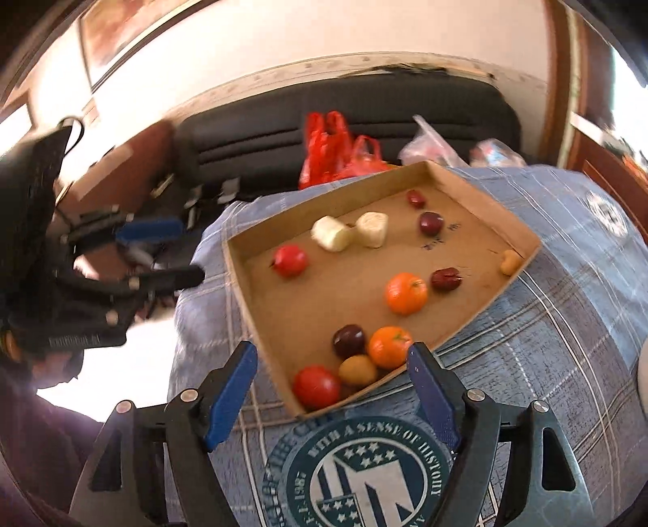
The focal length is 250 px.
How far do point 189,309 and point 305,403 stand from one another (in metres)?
0.174

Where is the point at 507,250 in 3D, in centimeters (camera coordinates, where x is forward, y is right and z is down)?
(21.6, 18.8, -3.0)

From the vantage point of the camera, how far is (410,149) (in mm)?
843

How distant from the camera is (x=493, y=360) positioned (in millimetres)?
172

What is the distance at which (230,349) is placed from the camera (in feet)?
0.696

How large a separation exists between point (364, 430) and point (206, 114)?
1513 mm

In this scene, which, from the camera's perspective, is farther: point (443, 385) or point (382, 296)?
point (382, 296)

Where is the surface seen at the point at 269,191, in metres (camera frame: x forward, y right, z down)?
(1.111, -0.289, -0.416)

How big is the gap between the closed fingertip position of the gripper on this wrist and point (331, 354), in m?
0.074

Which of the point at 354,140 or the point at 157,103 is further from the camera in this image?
the point at 157,103

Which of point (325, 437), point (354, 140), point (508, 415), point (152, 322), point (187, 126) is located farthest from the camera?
point (152, 322)

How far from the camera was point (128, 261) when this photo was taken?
1.016 meters

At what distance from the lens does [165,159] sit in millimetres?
1135

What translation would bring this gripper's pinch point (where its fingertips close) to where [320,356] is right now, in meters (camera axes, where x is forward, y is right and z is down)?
(0.069, -0.009, 0.027)

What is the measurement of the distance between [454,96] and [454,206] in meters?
0.934

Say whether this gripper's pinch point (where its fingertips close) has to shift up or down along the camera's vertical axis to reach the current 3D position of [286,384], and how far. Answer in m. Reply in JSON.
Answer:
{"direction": "down", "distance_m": 0.038}

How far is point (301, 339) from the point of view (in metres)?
0.211

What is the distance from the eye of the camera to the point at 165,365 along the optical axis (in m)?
0.995

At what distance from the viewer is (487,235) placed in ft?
0.841

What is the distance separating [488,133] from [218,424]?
4.172 feet

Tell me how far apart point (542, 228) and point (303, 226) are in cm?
33.9

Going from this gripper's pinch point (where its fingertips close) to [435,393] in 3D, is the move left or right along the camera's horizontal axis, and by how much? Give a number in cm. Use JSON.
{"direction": "right", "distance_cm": 3.7}

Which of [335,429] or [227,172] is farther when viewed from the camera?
[227,172]

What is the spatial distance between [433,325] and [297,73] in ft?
4.456

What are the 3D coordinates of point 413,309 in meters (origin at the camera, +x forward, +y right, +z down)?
(0.197, 0.068, 0.025)

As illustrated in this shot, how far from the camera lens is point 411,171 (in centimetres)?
31.4

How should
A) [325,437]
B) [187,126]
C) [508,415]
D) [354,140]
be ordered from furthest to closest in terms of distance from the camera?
1. [187,126]
2. [354,140]
3. [325,437]
4. [508,415]
